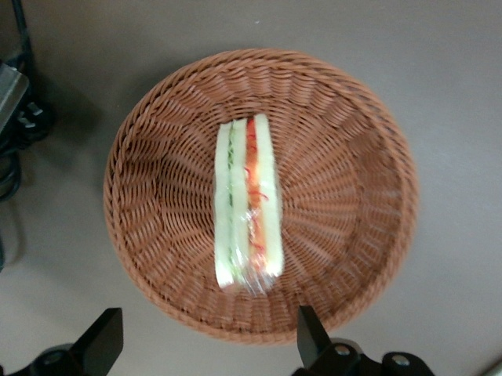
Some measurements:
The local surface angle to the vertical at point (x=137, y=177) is 30°.
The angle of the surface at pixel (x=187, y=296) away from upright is 29°.
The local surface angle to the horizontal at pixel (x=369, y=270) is 60°.
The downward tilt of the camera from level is 74°.
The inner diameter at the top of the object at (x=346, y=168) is 27 centimetres.
